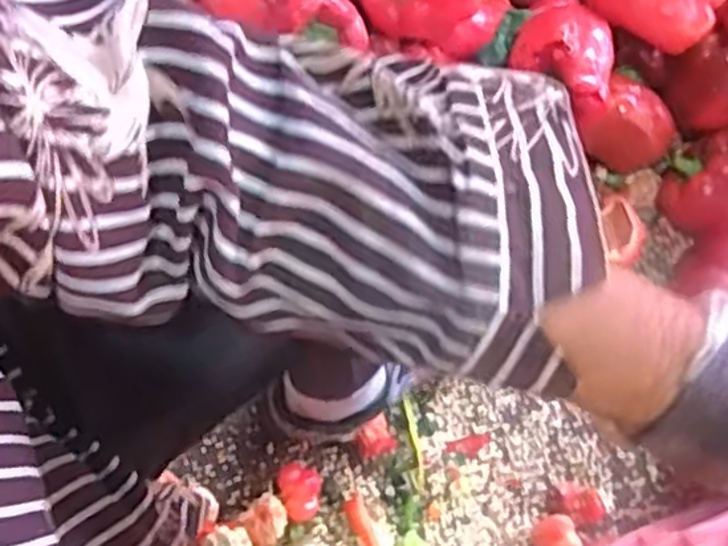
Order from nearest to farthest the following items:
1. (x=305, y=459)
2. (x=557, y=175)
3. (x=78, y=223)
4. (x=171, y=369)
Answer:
(x=78, y=223) → (x=557, y=175) → (x=171, y=369) → (x=305, y=459)

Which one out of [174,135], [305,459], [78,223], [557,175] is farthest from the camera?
[305,459]

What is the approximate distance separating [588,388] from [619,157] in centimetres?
60.3

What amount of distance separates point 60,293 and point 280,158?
82mm

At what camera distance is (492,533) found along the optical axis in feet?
2.54

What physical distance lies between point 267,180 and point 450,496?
57.5cm

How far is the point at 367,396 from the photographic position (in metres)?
0.68

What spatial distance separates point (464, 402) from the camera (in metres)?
0.79

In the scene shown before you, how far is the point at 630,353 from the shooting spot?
0.873 feet

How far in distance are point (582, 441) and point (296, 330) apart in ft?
1.85

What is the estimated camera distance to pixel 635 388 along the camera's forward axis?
269 mm

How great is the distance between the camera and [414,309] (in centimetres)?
27.2

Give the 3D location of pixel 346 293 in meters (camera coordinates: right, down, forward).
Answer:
(-0.007, 0.007, 0.279)

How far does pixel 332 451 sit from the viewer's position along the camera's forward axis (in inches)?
30.30

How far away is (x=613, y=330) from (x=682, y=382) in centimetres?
2.4

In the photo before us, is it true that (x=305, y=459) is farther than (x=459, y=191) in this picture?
Yes

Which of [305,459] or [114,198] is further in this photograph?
[305,459]

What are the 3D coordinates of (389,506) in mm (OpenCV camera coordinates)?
(19, 209, 762)

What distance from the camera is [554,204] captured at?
0.28 m

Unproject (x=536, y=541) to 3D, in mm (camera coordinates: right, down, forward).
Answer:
(148, 236, 771)

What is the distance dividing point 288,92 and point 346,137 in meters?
0.02

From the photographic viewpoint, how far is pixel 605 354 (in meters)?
0.27

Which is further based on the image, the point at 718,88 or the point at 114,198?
the point at 718,88
